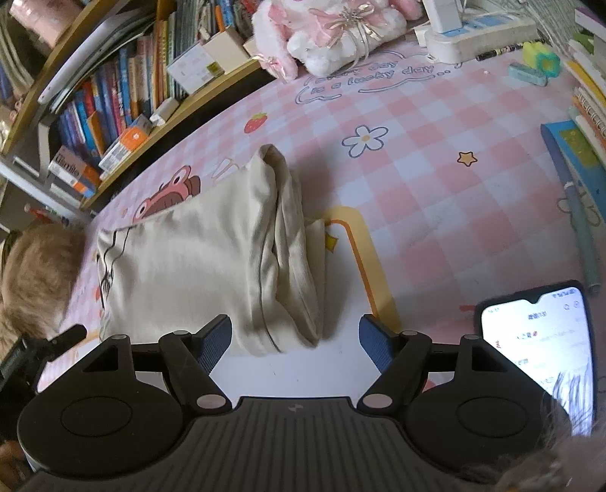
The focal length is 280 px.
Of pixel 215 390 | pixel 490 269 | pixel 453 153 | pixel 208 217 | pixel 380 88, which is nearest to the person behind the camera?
pixel 215 390

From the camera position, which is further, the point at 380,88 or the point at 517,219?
the point at 380,88

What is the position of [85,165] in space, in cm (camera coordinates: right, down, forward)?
(-49.6, -20.6, 51.7)

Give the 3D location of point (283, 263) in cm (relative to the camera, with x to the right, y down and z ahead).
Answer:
(-0.6, 0.7, 18.3)

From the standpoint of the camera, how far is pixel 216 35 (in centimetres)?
36.1

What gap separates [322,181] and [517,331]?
0.19 m

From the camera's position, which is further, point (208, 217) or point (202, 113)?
point (202, 113)

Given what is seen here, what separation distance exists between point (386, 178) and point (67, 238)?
675mm

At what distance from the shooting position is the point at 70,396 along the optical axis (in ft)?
0.15

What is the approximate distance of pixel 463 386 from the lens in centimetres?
5.5

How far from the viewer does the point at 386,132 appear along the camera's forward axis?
22.7cm

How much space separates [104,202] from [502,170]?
0.79 meters

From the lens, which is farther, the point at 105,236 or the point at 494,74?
the point at 105,236

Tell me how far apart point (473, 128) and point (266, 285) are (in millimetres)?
206

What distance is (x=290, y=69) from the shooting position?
327mm

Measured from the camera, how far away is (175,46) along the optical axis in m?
0.38

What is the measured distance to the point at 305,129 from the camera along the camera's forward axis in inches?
11.24

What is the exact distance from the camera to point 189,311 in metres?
0.20

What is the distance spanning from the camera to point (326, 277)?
19.4 centimetres

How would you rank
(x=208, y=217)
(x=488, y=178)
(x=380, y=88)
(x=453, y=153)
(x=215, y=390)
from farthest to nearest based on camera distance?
(x=380, y=88) > (x=208, y=217) > (x=453, y=153) > (x=488, y=178) > (x=215, y=390)

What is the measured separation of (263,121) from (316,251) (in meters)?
0.22

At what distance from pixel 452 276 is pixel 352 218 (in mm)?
85

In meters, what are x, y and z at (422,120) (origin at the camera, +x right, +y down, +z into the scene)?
(0.115, -0.116, 0.212)
